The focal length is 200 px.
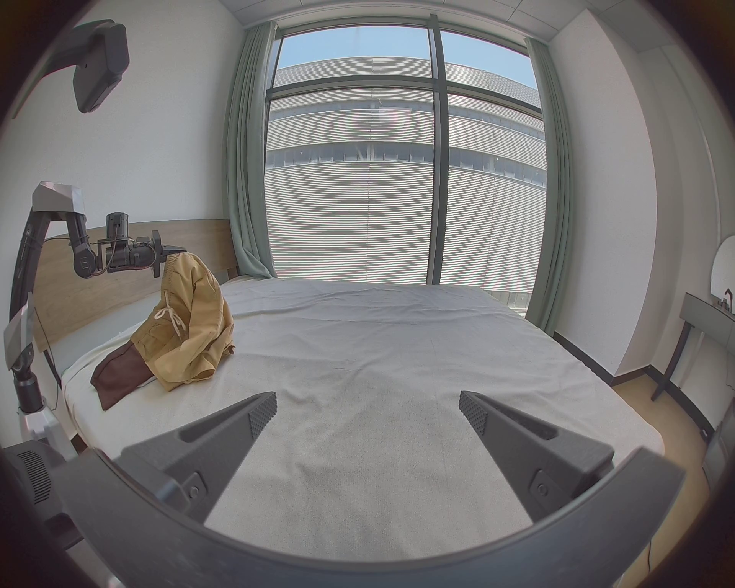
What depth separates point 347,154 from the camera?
1.318m

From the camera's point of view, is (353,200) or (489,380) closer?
(489,380)

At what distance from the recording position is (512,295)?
4.759 ft

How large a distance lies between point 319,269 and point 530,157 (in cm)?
199.3

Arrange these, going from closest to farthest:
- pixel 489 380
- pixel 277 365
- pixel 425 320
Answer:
pixel 489 380 → pixel 277 365 → pixel 425 320

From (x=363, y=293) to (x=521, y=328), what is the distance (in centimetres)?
86.5

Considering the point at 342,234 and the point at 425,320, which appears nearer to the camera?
the point at 425,320

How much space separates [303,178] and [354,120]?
0.618 metres

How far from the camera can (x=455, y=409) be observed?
37.7 cm

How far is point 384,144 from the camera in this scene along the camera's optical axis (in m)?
1.291

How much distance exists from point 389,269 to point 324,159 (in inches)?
39.68

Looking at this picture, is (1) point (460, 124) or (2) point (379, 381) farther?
(1) point (460, 124)

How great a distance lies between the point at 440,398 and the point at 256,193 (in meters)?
1.655

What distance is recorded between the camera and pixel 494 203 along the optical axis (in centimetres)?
126.7

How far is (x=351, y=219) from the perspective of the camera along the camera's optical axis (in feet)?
4.780

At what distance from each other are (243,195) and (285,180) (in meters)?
0.340

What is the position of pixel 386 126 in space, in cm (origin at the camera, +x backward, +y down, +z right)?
(-124.7, -128.7, 14.9)

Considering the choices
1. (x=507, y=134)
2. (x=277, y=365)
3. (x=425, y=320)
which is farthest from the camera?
(x=507, y=134)

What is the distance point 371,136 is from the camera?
1274mm

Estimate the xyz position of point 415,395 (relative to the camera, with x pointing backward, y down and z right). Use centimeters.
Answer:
(-42.7, 23.6, 11.3)

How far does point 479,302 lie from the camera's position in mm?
1084

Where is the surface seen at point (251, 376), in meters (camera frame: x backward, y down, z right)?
(-0.471, 0.223, -0.315)

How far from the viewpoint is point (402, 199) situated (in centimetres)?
141.3
